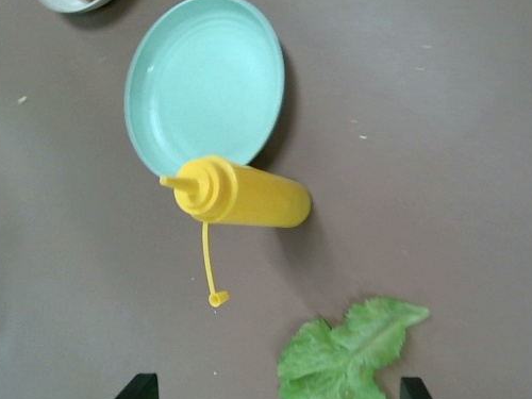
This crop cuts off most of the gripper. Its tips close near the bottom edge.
Measured sideways from the fingers, the position of the mint green plate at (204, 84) is ten centimetres to the left.
Relative to my fingers, the yellow squeeze bottle is on my left.
Measured at the fingertips, my distance to the lettuce leaf is twenty-five centimetres.
The distance from the camera to the mint green plate comes out to forty-five centimetres.
